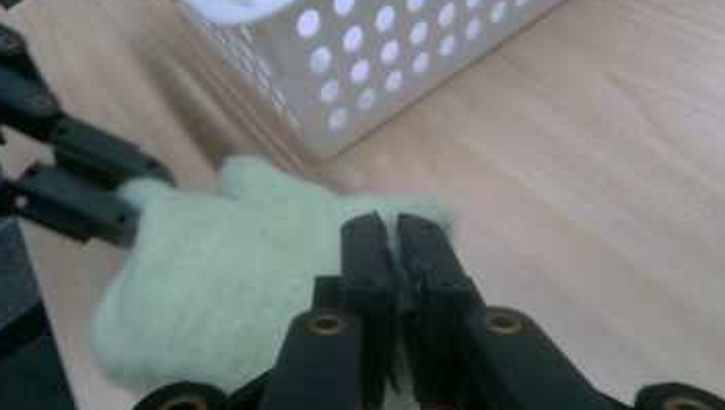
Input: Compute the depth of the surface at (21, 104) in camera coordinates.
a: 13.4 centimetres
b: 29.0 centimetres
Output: a: 13.4 centimetres
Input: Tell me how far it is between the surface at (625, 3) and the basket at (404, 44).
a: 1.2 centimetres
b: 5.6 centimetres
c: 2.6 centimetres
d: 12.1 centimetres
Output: d: 12.1 centimetres
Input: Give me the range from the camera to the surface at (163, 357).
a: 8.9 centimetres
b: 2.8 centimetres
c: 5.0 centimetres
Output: a: 8.9 centimetres
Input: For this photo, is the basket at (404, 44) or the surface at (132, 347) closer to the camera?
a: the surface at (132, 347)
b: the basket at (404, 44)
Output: a: the surface at (132, 347)
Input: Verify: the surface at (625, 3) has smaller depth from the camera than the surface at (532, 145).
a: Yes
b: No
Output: b: No
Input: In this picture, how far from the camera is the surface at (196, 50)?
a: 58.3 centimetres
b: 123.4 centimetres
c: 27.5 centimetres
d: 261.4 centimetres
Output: c: 27.5 centimetres
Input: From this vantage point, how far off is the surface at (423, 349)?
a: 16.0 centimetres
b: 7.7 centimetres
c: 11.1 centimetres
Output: b: 7.7 centimetres
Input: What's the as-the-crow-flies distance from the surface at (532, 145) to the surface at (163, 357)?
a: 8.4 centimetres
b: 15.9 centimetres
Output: b: 15.9 centimetres
